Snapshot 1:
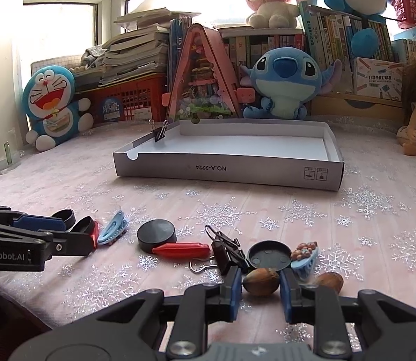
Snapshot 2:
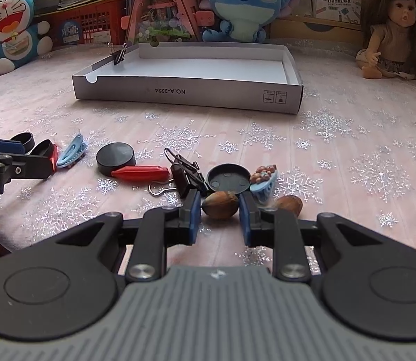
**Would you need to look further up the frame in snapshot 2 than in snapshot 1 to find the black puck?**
yes

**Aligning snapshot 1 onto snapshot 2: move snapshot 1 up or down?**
up

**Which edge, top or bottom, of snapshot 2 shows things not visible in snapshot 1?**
bottom

